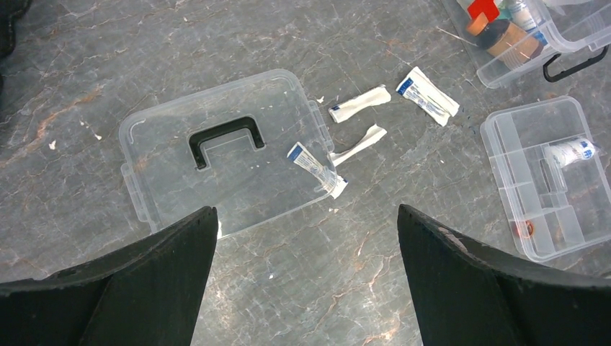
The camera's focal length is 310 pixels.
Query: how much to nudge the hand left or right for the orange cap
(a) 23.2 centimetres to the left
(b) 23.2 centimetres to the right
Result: (b)
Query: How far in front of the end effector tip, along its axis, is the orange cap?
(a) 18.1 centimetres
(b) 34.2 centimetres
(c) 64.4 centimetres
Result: (b)
